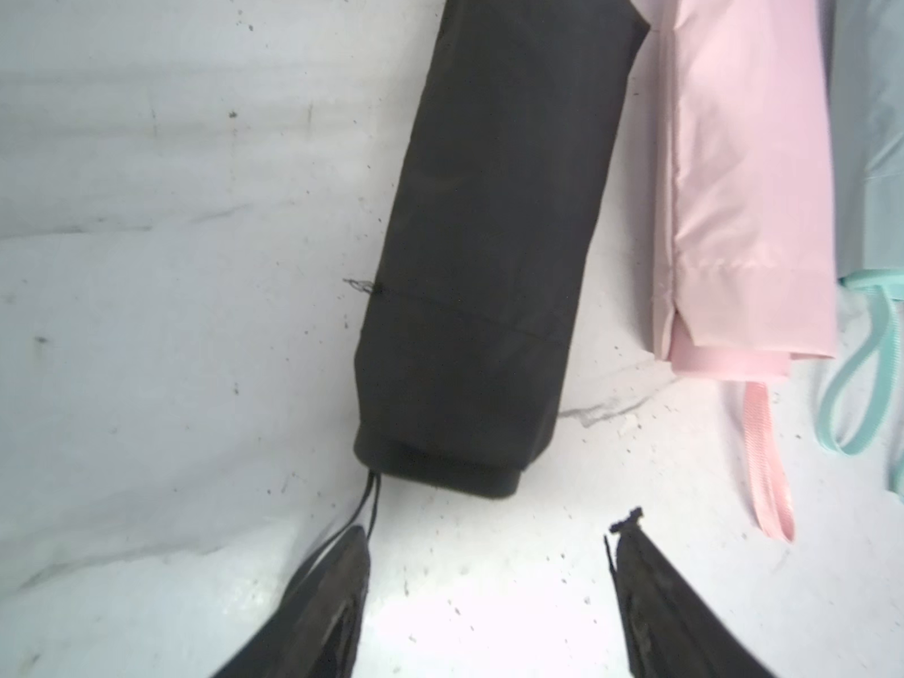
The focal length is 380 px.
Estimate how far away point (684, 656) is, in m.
0.064
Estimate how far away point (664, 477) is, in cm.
15.8
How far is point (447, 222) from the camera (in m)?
0.117
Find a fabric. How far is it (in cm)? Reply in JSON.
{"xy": [475, 295], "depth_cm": 11.7}
